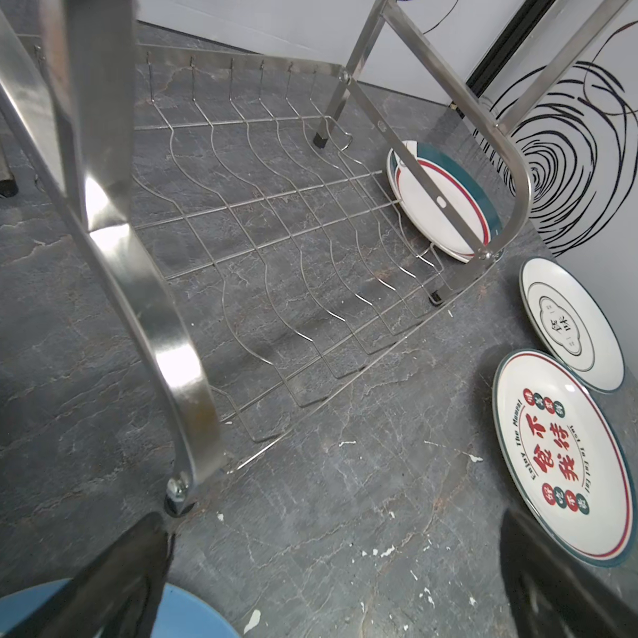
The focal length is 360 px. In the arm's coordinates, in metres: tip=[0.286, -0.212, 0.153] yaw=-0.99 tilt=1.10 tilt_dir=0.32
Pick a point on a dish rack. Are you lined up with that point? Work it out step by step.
Dish rack: at (266, 224)
Spot straight below the gripper: (215, 554)
Offset right in the image ≈ 0.003 m
Offset up in the image ≈ 0.249 m
Image right, in the arm's axes = (cos(yaw), sin(yaw)) = (cos(-0.99), sin(-0.99)) = (0.549, -0.836)
Image up, in the arm's axes = (-sin(yaw), cos(yaw)) = (0.836, 0.549)
Move = offset right × image right + offset up × image up = 0.003 × (0.549, -0.836) + 0.249 × (0.836, 0.549) = (0.210, 0.134) m
Goal = tip + move = (0.286, -0.212) + (0.210, 0.134) = (0.496, -0.078) m
Length of the move = √(0.210² + 0.134²) = 0.249 m
Lined up (within 0.02 m)? 0.249 ≥ 0.02, so no
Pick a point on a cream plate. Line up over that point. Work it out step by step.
Cream plate: at (557, 439)
Spot straight below the gripper: (215, 554)
Offset right in the image ≈ 0.347 m
Offset up in the image ≈ 0.102 m
Image right, in the arm's axes = (cos(yaw), sin(yaw)) = (cos(-0.99), sin(-0.99)) = (0.549, -0.836)
Image up, in the arm's axes = (-sin(yaw), cos(yaw)) = (0.836, 0.549)
Move = offset right × image right + offset up × image up = 0.347 × (0.549, -0.836) + 0.102 × (0.836, 0.549) = (0.276, -0.234) m
Goal = tip + move = (0.286, -0.212) + (0.276, -0.234) = (0.562, -0.446) m
Length of the move = √(0.276² + (-0.234)²) = 0.362 m
Already lined up (within 0.02 m)? 0.362 ≥ 0.02, so no
